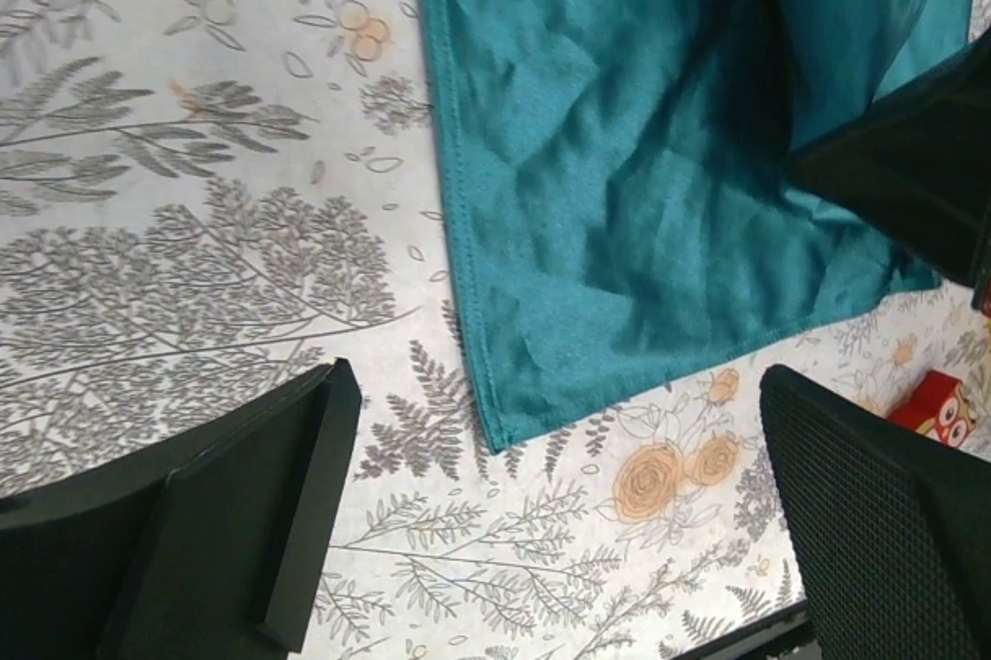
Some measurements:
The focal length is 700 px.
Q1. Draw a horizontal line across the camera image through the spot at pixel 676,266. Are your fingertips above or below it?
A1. The fingertips appear below the spot at pixel 676,266 in the camera image.

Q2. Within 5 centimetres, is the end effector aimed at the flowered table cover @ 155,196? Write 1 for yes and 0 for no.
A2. 0

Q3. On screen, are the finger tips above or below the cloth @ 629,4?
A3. In the image, the finger tips are below the cloth @ 629,4.

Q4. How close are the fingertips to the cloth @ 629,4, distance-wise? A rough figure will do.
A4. 16 centimetres in a straight line.

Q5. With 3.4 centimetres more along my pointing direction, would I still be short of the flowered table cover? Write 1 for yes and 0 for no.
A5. 1

